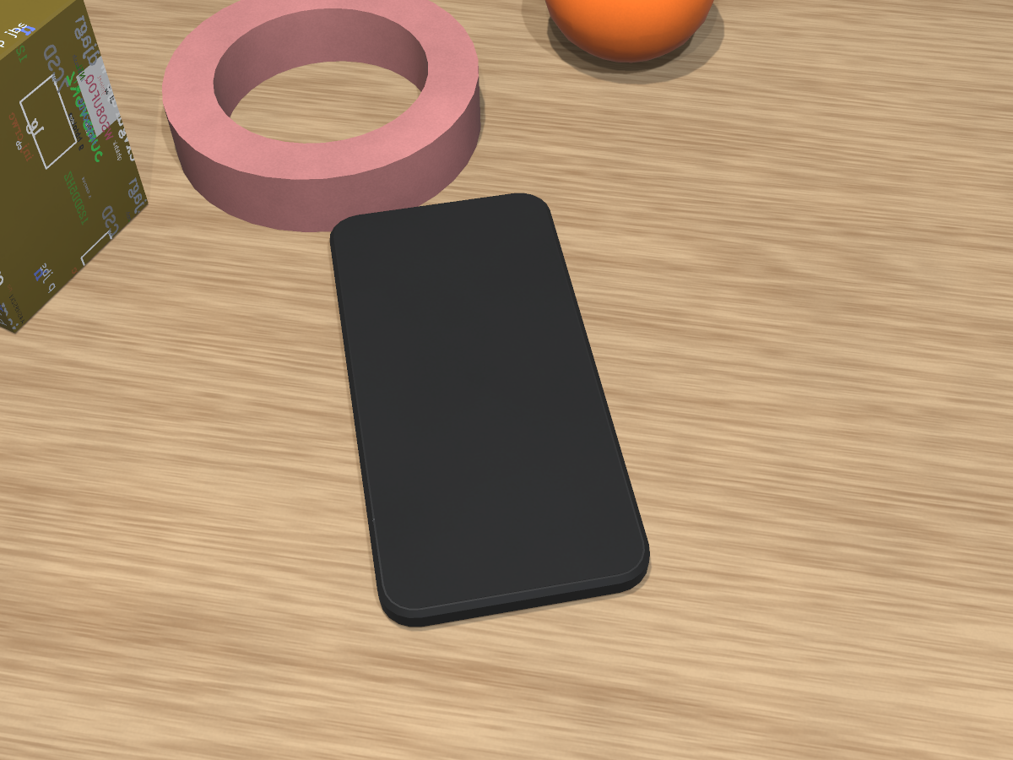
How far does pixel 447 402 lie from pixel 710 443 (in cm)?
7.9

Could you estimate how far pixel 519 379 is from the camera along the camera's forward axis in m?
0.383

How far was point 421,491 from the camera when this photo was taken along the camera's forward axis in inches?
14.11

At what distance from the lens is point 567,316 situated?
399 millimetres

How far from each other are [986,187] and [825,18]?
0.351 ft

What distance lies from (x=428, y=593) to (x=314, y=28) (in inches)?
9.57

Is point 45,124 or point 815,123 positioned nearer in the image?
point 45,124

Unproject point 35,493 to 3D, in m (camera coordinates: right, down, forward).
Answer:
(-0.136, 0.033, 0.370)

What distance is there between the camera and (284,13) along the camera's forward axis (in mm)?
474

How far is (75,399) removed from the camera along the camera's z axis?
392 mm

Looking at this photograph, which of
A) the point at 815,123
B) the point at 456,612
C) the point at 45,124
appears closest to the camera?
the point at 456,612

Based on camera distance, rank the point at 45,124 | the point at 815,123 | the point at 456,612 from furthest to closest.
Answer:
the point at 815,123
the point at 45,124
the point at 456,612

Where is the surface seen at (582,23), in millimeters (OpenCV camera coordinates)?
(27, -129, 461)

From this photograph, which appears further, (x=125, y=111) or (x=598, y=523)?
(x=125, y=111)

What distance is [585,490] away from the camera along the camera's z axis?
35.8 centimetres

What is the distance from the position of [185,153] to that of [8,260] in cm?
7.4

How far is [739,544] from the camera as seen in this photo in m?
0.356

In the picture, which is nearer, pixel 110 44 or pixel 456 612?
pixel 456 612

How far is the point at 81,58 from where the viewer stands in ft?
1.277

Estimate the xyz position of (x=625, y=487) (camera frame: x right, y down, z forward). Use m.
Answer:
(0.034, 0.030, 0.358)

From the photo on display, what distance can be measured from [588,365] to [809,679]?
11.3 centimetres

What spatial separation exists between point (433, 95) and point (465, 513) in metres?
0.163

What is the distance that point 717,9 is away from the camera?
0.511 metres
